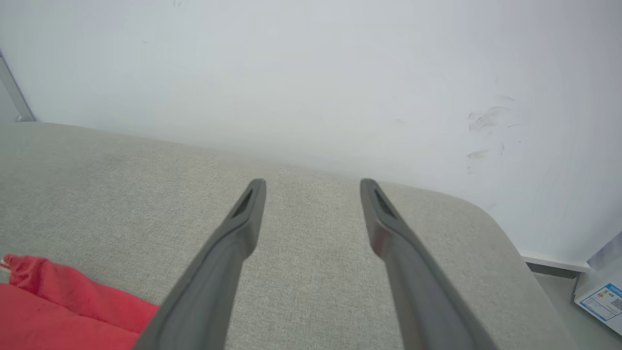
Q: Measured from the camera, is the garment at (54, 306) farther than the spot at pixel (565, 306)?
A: No
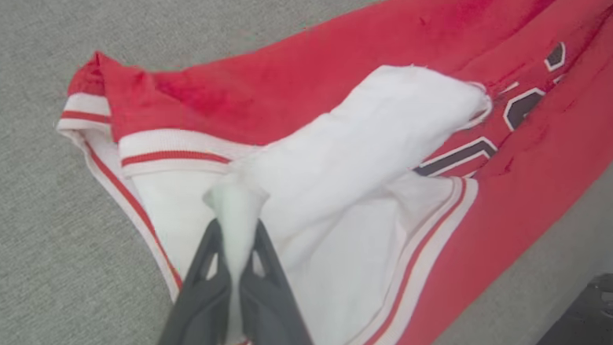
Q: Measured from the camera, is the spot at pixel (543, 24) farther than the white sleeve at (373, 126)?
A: Yes
